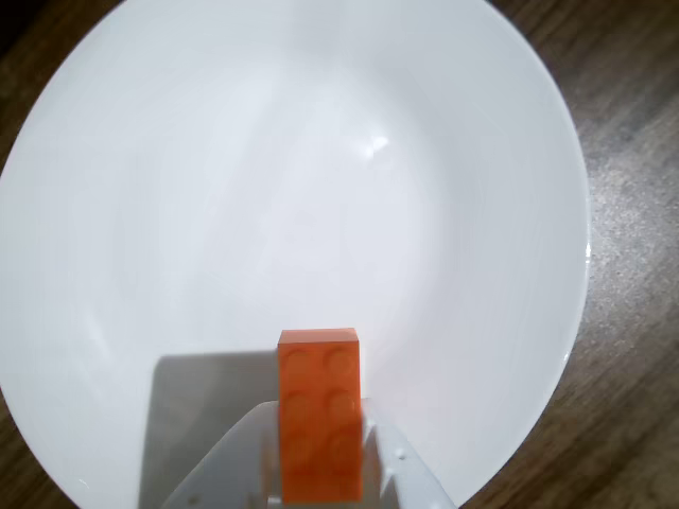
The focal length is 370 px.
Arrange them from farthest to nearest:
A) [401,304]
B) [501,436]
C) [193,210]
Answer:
[193,210]
[401,304]
[501,436]

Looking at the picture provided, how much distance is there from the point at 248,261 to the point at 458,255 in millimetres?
66

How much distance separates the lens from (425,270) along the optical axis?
4.29 inches

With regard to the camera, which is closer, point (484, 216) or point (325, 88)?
point (484, 216)

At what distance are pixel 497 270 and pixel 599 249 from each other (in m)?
0.035

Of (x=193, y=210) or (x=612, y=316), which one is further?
(x=193, y=210)

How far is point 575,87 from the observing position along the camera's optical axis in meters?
0.113

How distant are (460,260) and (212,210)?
3.27 inches

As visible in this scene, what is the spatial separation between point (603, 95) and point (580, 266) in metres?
0.063

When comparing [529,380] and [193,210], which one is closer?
[529,380]

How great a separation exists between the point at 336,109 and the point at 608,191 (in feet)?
0.282

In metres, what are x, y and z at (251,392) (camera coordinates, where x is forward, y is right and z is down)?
(0.114, -0.018, 0.036)

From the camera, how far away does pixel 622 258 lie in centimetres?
10.5

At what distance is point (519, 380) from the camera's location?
0.291 feet

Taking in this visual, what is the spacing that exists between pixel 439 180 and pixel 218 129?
0.078 m

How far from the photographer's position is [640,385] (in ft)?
0.323

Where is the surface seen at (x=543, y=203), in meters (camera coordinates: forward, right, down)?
(0.094, 0.060, -0.019)

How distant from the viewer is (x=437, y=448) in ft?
0.294

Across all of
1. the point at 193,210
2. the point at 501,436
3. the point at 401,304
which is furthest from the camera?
the point at 193,210

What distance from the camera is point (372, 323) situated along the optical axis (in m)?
0.110

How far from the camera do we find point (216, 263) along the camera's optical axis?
0.414ft

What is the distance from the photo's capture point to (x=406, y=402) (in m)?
0.097

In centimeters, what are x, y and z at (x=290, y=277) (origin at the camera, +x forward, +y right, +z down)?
(12.1, -0.6, 0.0)
